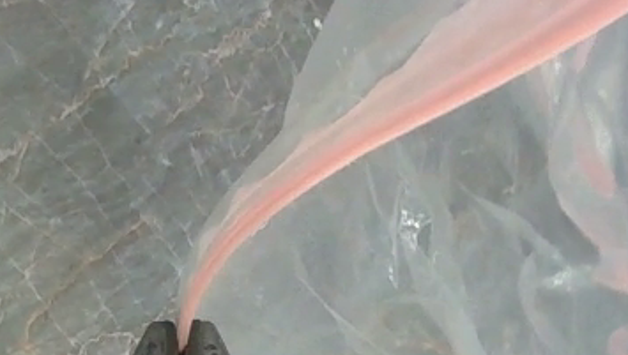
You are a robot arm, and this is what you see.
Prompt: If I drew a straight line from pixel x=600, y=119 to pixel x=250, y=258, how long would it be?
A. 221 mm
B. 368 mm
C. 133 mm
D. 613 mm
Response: A

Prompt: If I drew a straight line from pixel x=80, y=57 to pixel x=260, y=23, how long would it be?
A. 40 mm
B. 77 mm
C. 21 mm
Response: B

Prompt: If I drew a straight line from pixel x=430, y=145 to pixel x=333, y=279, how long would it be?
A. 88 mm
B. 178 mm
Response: A

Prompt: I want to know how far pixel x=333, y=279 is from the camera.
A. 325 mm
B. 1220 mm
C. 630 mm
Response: A

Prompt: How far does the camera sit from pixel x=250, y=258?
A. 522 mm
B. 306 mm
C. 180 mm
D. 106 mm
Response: B

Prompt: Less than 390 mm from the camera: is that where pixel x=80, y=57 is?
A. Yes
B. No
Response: A

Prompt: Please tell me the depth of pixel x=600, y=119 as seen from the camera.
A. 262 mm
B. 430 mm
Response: B

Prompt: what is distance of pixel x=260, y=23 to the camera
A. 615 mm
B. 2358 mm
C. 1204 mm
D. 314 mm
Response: D

